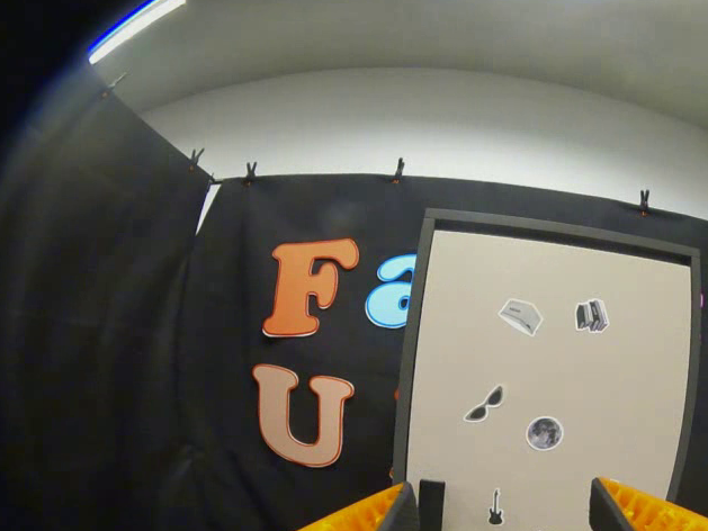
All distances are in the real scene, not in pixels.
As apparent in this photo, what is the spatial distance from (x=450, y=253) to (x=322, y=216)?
76.3cm

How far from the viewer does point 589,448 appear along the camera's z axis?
29.0 cm

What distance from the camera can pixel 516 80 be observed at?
1.454 meters

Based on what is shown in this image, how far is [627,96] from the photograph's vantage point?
4.239 feet

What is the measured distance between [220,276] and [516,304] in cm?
100.3

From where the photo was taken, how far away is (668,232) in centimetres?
88.5

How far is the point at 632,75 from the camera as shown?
1.181 meters

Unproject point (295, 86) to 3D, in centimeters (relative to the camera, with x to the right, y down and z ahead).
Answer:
(-41.0, -105.2, 169.6)

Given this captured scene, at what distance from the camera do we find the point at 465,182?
3.431 ft

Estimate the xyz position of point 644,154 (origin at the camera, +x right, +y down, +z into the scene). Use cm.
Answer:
(114.3, -63.2, 116.8)

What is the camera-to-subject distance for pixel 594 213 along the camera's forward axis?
0.952m

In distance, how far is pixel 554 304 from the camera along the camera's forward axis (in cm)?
36.0

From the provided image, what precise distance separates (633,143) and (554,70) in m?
0.571

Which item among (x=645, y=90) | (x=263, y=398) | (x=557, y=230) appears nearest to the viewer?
(x=557, y=230)

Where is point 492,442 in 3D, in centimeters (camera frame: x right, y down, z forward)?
(13.4, 21.3, 32.4)

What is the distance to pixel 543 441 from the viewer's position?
12.16 inches

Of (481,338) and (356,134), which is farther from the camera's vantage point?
(356,134)

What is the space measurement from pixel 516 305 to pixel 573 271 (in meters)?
0.085

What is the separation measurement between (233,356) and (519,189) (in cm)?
101.1

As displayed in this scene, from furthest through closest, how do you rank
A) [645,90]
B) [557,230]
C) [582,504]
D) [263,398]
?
[645,90] → [263,398] → [557,230] → [582,504]

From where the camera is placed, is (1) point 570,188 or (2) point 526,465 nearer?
(2) point 526,465

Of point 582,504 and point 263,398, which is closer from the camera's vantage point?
point 582,504

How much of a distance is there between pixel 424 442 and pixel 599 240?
34.5cm
